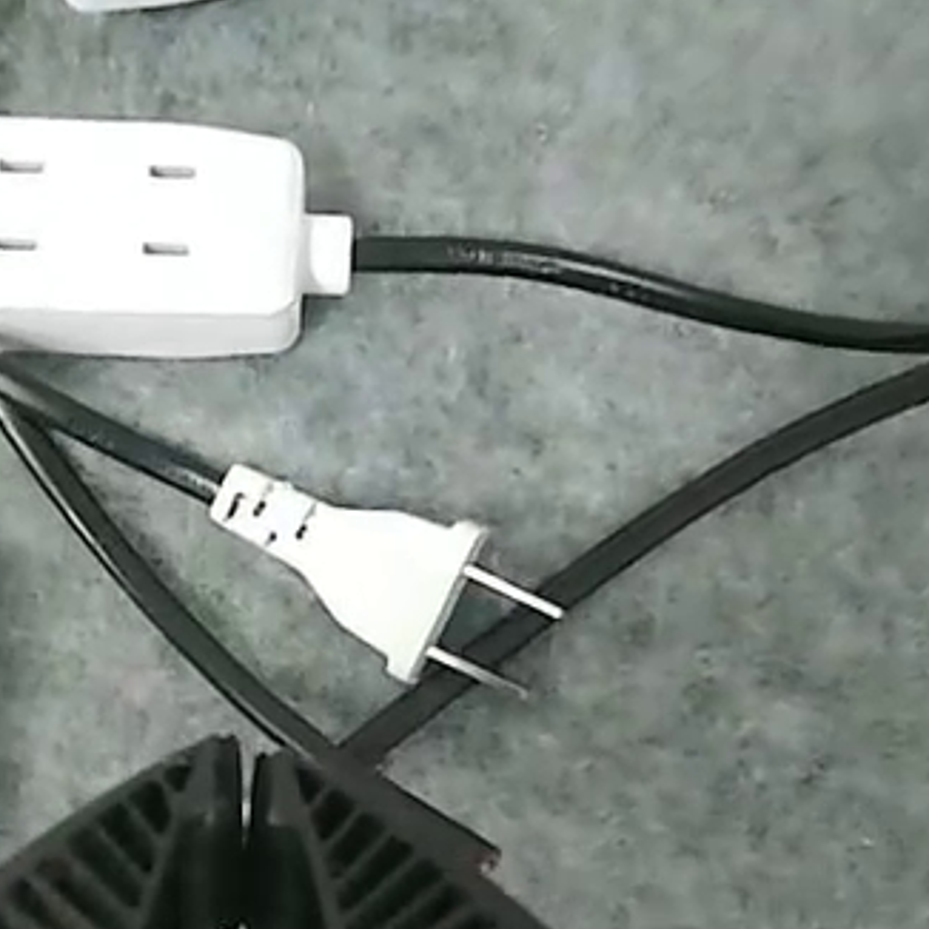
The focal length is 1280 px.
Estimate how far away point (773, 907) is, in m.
0.182
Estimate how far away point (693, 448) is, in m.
0.194
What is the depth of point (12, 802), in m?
0.189
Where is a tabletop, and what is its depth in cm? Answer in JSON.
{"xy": [893, 745], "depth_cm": 18.6}
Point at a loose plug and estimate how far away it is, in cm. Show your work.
Position in the image: (380, 571)
Edge pixels: (336, 621), (426, 518)
Span in pixels = sqrt((426 - 336)^2 + (621 - 518)^2) = 137 px
True span ≈ 1.9 cm
Depth = focal length * true span / span in pixels = 1280 * 1.9 / 137 = 17.8 cm
